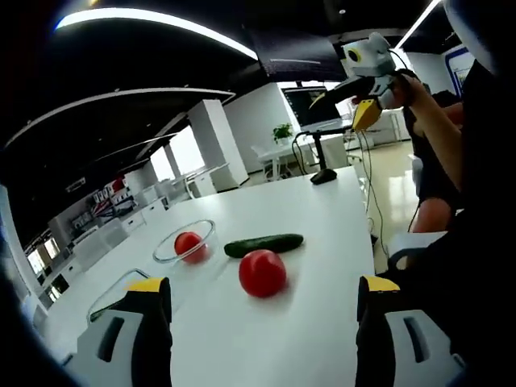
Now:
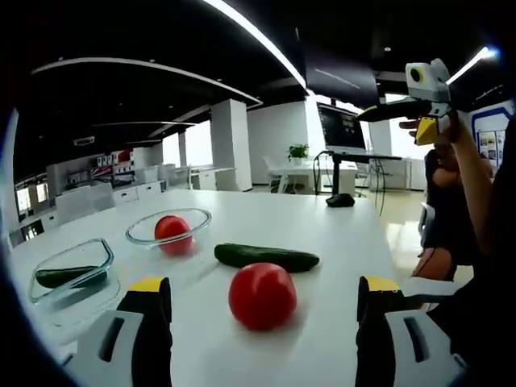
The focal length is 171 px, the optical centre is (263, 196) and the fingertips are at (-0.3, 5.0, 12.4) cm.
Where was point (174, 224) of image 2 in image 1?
[189, 238]
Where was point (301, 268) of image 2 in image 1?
[289, 248]
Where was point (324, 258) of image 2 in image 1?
[311, 234]
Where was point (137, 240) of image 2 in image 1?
[164, 260]
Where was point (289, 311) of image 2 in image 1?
[282, 281]
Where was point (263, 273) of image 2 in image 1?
[257, 258]
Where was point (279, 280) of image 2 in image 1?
[269, 261]
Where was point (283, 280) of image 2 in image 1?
[272, 260]
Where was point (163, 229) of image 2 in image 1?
[181, 245]
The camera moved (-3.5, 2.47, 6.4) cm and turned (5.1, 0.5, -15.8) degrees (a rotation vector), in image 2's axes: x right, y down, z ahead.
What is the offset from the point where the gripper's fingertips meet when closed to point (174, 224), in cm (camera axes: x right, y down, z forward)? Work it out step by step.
Match in image 1: (189, 238)
Lens distortion: too large to triangulate
Estimated depth ≈ 26.8 cm
Right of the camera ≈ -15.7 cm
Down from the camera ≈ 4.9 cm
Offset = (right, down, depth) − fingertips = (-15.7, 4.9, 26.8) − (-0.3, 5.0, 12.4) = (-15.4, -0.1, 14.4) cm
Between the fingers? no
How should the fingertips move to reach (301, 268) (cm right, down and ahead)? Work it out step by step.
Match in image 1: (289, 248)
Lens distortion: too large to triangulate
Estimated depth ≈ 21.6 cm
Right of the camera ≈ 5.2 cm
Down from the camera ≈ 10.0 cm
Offset = (right, down, depth) − fingertips = (5.2, 10.0, 21.6) − (-0.3, 5.0, 12.4) = (5.5, 5.0, 9.2) cm
Between the fingers? no
